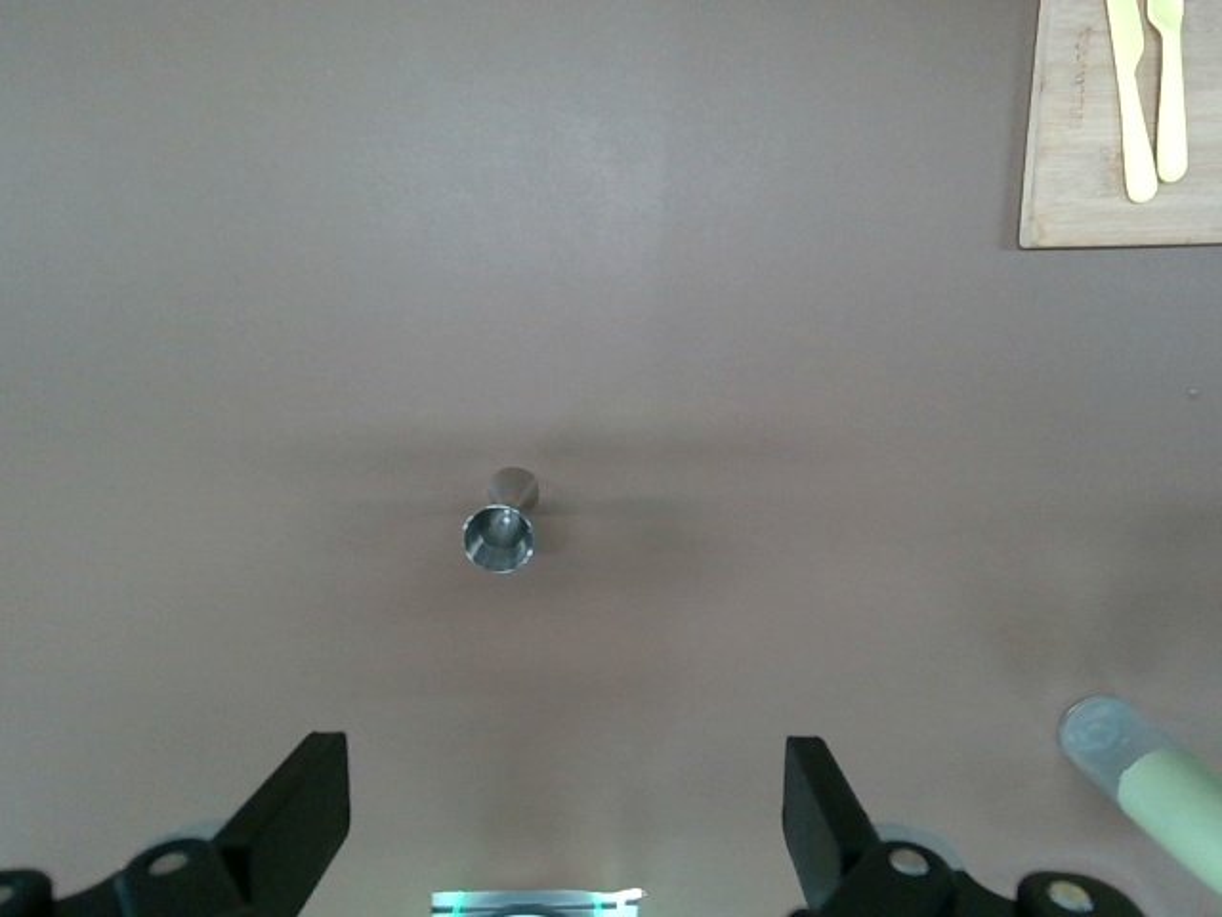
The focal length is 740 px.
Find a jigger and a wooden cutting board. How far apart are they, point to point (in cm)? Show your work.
Jigger: at (499, 535), depth ≈ 52.2 cm
Wooden cutting board: at (1075, 205), depth ≈ 55.4 cm
Difference in the image plane ≈ 49.5 cm
Depth difference = 55.4 - 52.2 = 3.2 cm
Straight-line distance = √(difference in the image plane² + depth difference²) = √(49.5² + 3.2²) = 49.6 cm
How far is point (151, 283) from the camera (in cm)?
54.7
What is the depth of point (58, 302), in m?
0.547
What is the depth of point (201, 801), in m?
0.661
